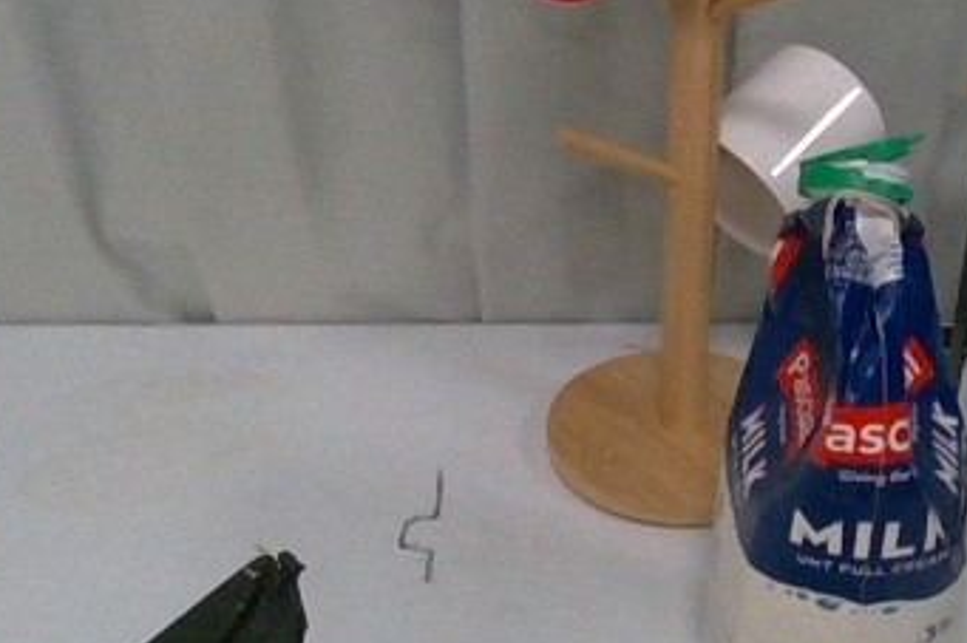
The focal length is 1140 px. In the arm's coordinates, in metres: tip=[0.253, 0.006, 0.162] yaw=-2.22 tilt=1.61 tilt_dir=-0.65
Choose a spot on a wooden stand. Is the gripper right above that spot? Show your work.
Wooden stand: pixel (636, 423)
Going straight down, the gripper lands: below the image
Error right in the image ≈ -0.004 m
Error up in the image ≈ 0.369 m
Image right, in the arm's axes = (cos(yaw), sin(yaw)) = (cos(-2.22), sin(-2.22)) = (-0.605, -0.797)
Image up, in the arm's axes = (-sin(yaw), cos(yaw)) = (0.797, -0.605)
Move = error right × image right + error up × image up = -0.004 × (-0.605, -0.797) + 0.369 × (0.797, -0.605) = (0.297, -0.220) m
Goal = tip + move = (0.253, 0.006) + (0.297, -0.220) = (0.550, -0.214) m
Distance to move = √(0.297² + (-0.220)²) = 0.370 m
Lined up (within 0.02 m)? 0.370 ≥ 0.02, so no
